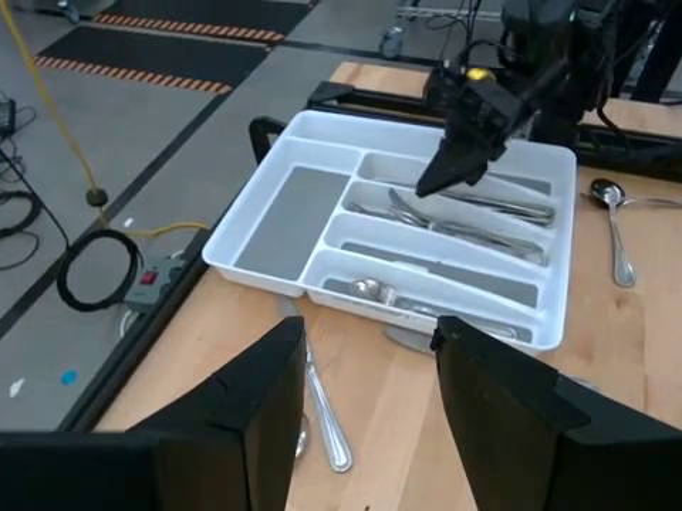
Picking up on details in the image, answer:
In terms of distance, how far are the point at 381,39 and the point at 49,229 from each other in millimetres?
1968

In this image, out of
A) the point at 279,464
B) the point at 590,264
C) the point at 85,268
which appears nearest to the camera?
the point at 279,464

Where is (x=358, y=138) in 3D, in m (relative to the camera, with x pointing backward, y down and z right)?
(-0.664, -0.168, 0.025)

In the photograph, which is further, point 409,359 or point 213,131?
point 213,131

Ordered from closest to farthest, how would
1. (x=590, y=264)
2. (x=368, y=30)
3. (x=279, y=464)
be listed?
1. (x=279, y=464)
2. (x=590, y=264)
3. (x=368, y=30)

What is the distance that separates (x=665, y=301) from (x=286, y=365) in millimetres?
553

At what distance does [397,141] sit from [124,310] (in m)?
1.291

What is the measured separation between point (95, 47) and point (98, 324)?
2080 mm

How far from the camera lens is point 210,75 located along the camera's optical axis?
248.6 centimetres

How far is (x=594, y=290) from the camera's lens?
51.2cm

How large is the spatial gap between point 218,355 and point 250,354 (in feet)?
1.427

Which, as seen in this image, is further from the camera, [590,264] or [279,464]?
[590,264]

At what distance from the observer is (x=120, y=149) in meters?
2.143

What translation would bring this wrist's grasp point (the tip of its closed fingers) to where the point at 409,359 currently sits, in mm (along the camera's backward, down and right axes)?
(-365, 88, 62)

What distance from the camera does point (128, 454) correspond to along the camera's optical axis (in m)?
0.034

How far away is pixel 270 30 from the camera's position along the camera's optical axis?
9.102 ft

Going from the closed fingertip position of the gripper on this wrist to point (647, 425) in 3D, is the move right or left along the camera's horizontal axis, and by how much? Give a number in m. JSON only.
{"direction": "right", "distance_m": 0.031}

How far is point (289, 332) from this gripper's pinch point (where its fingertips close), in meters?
0.025

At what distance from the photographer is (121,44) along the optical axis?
2795 millimetres

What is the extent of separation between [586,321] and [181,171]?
1851 millimetres

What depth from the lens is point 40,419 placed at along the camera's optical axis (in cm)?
134.6

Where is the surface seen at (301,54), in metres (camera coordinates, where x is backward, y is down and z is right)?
(-2.567, -1.120, -0.220)

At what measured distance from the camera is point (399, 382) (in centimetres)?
46.0

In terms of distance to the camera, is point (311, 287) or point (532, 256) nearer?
point (311, 287)

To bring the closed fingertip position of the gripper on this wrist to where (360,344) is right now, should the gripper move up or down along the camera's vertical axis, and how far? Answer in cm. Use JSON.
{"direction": "down", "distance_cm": 7.4}

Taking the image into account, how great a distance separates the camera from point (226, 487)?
0.163 ft

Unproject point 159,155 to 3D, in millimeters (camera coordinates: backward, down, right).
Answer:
(-2091, -458, -830)
